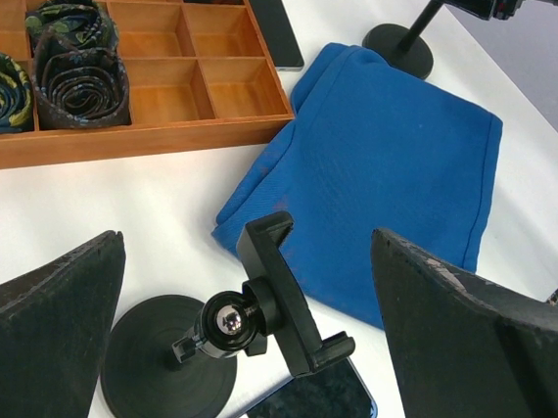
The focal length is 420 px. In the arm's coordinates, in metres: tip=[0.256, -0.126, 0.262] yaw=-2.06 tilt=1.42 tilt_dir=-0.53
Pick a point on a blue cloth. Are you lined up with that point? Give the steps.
Blue cloth: at (381, 159)
Where the gripper would land, going straight down: (167, 349)
Gap right in the image ≈ 0.224 m
Gap up in the image ≈ 0.213 m
Image right, in the arm's axes = (cos(yaw), sin(yaw)) = (cos(-2.06), sin(-2.06)) = (-0.470, -0.883)
Image up, in the arm's axes = (-sin(yaw), cos(yaw)) = (0.883, -0.470)
Move = gap right × image right + gap up × image up = 0.224 × (-0.470, -0.883) + 0.213 × (0.883, -0.470) = (0.083, -0.298) m
Goal = tip + move = (0.256, -0.126) + (0.083, -0.298) = (0.339, -0.424) m
Distance to move = √(0.083² + (-0.298)²) = 0.309 m
Lined up (within 0.02 m)? 0.309 ≥ 0.02, so no
